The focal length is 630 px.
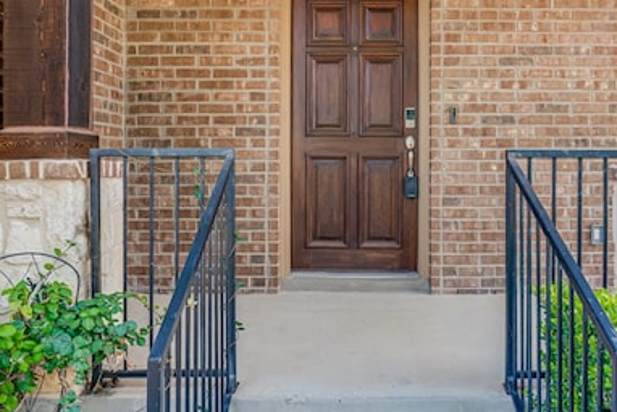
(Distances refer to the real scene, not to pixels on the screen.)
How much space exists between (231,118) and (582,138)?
7.25ft

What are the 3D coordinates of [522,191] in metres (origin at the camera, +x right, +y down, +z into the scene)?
(0.71, -0.05, 2.05)

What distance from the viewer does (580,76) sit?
3.79m

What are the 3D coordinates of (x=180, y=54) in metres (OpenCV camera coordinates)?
(-0.80, -0.96, 3.99)

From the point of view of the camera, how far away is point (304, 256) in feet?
13.6

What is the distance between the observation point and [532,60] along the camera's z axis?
3802 millimetres

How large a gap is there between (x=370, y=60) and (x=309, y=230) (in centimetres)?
117

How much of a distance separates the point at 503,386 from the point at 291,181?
2160 mm

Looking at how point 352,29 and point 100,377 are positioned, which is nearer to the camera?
point 100,377

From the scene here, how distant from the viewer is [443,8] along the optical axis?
380 cm

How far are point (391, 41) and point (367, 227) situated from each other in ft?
3.99

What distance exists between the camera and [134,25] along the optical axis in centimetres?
400

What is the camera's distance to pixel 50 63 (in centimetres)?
234

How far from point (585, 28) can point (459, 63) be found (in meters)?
0.83

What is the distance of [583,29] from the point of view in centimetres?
377

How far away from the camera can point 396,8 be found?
3.97 metres

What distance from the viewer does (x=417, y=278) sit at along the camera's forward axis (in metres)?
4.01

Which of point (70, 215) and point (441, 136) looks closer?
point (70, 215)

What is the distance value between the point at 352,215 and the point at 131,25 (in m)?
1.84

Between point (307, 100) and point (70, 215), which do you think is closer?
point (70, 215)

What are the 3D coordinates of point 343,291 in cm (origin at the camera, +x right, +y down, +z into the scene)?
(22, 53, 396)
